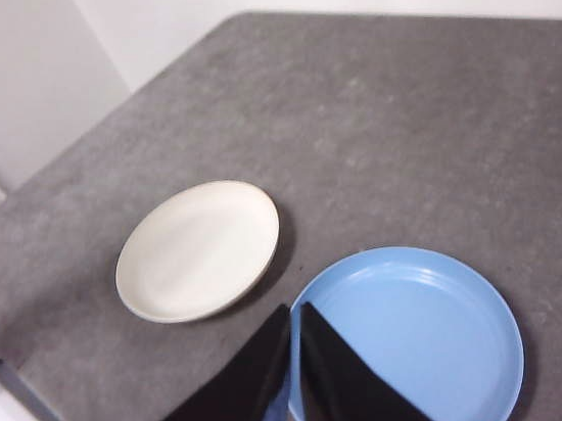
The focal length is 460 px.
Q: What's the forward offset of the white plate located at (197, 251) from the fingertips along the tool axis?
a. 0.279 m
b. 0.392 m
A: b.
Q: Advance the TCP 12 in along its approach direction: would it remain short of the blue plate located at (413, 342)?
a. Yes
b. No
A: b.
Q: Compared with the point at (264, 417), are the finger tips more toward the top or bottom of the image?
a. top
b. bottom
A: a.
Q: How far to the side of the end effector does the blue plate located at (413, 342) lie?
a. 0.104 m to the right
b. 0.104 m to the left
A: a.
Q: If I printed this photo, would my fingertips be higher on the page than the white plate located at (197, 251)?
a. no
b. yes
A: a.
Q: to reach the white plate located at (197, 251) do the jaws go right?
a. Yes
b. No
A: b.
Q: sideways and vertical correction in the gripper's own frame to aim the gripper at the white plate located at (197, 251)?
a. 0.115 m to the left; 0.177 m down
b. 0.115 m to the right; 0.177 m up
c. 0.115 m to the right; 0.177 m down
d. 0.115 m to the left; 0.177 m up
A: a.
